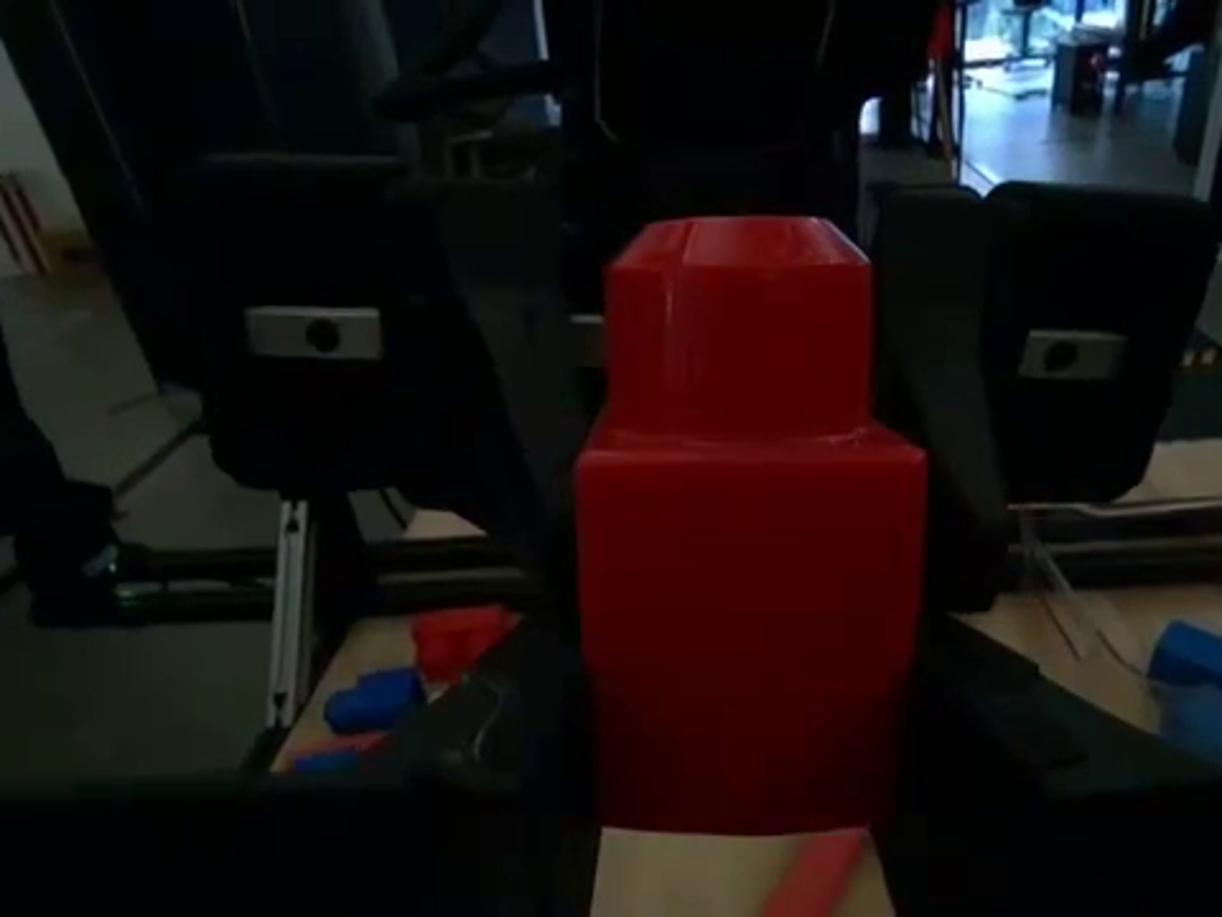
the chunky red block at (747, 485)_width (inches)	1.3
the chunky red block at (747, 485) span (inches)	2.4
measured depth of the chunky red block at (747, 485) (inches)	3.1
